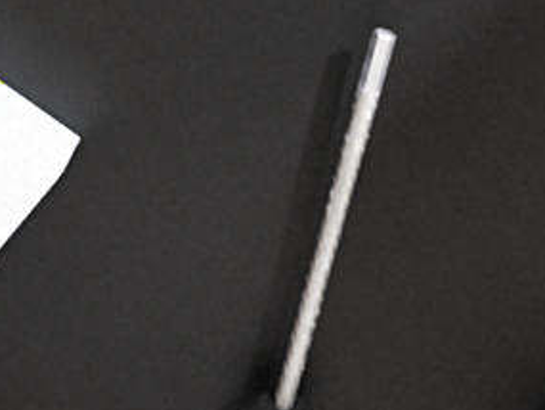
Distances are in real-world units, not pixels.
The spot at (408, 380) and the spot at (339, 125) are 5.9 cm apart.
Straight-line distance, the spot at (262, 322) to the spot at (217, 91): 5.0 cm.
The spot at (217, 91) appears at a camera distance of 17.9 cm.
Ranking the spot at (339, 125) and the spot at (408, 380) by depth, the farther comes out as the spot at (408, 380).
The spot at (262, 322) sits 20.3 cm from the camera.
